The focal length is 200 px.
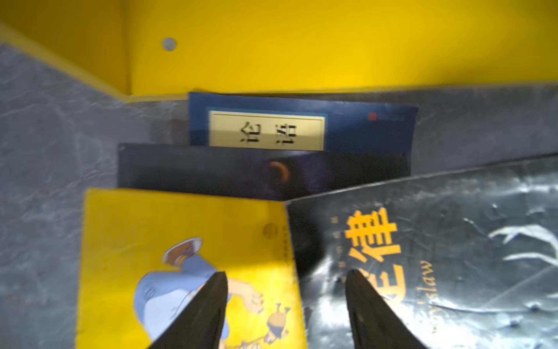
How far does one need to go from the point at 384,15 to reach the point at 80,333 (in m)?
0.307

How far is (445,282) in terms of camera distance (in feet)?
0.418

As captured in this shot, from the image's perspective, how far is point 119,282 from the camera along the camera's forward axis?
0.376 ft

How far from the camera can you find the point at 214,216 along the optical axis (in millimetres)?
124

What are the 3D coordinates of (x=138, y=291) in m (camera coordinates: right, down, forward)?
(-0.085, 0.067, 0.116)

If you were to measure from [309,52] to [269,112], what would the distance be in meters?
0.063

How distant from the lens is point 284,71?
163 millimetres

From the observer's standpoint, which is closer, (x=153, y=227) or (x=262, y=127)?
(x=153, y=227)

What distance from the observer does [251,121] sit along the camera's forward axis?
0.152m

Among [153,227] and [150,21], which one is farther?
[150,21]

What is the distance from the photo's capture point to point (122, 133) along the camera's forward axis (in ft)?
0.525

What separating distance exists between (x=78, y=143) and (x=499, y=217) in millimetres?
312

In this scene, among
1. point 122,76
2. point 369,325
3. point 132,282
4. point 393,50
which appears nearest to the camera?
point 369,325

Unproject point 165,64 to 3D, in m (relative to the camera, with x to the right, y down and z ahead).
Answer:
(-0.091, -0.078, 0.152)

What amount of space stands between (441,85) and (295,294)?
21.9 cm

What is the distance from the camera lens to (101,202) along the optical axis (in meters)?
0.112

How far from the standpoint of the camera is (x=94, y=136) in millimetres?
158
